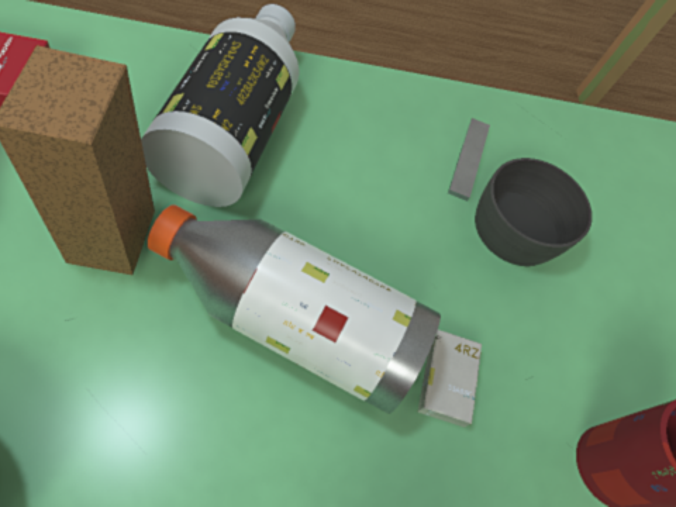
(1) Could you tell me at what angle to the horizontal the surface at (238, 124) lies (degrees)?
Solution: approx. 38 degrees
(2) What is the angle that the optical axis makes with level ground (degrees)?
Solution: approx. 59 degrees
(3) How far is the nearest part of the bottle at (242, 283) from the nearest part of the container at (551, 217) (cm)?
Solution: approx. 8.7 cm
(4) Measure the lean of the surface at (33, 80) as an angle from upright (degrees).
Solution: approx. 90 degrees
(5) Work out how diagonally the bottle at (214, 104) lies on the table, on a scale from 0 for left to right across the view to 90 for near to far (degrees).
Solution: approx. 73 degrees
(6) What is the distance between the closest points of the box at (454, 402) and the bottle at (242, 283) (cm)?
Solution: approx. 1.1 cm
